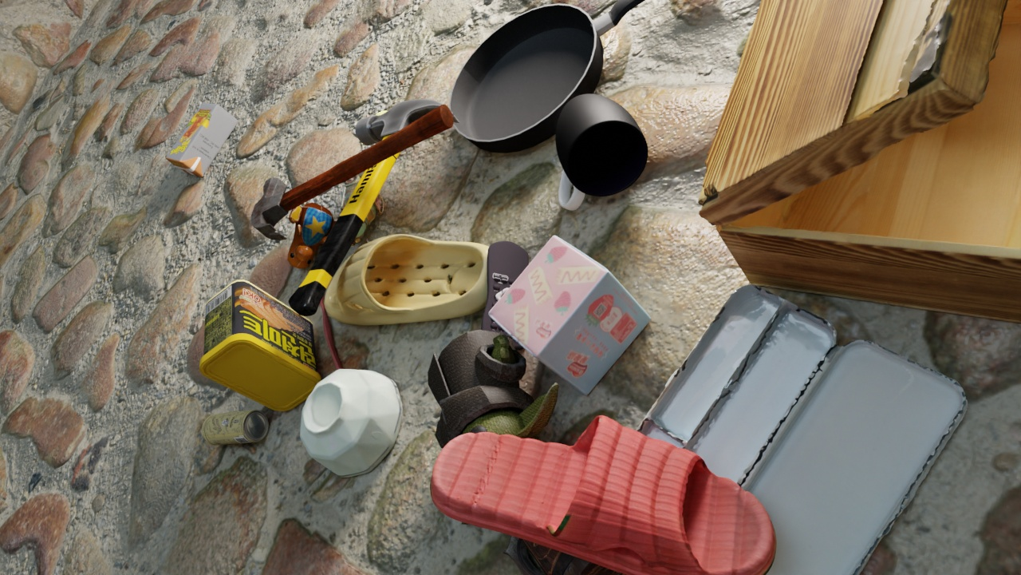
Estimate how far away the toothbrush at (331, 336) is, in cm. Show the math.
Edges: (320, 301), (339, 369)
Real span parallel to the image plane ≈ 8.6 cm
Span in pixels = √((339 - 320)² + (369 - 301)²) = 71 px
Focal length ≈ 730 px
Distance = focal length × real span / span in pixels = 730 × 8.6 / 71 = 88.4 cm
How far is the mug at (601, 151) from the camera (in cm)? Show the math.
Edges: (578, 95), (577, 208)
Real span parallel to the image plane ≈ 11.7 cm
Span in pixels = √((578 - 577)² + (208 - 95)²) = 113 px
Distance = focal length × real span / span in pixels = 730 × 11.7 / 113 = 75.6 cm
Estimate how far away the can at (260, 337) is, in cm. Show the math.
Edges: (204, 318), (321, 376)
Real span parallel to the image plane ≈ 15.1 cm
Span in pixels = √((321 - 204)² + (376 - 318)²) = 131 px
Distance = focal length × real span / span in pixels = 730 × 15.1 / 131 = 84.1 cm
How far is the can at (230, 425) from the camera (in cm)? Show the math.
Edges: (200, 430), (269, 426)
Real span parallel to the image plane ≈ 8.3 cm
Span in pixels = √((269 - 200)² + (430 - 426)²) = 69 px
Distance = focal length × real span / span in pixels = 730 × 8.3 / 69 = 87.8 cm
